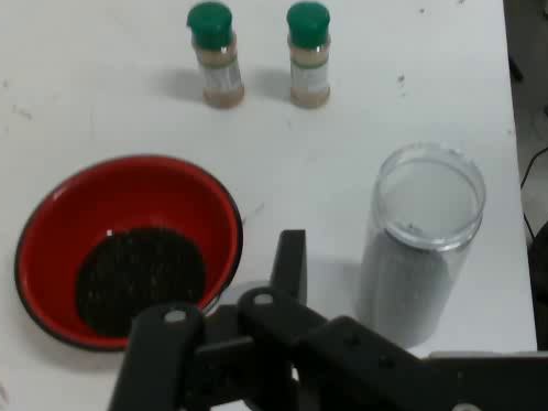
Question: To pick up the jar at (209,20), how wide is it across in centimetres?
Answer: 3.3 cm wide.

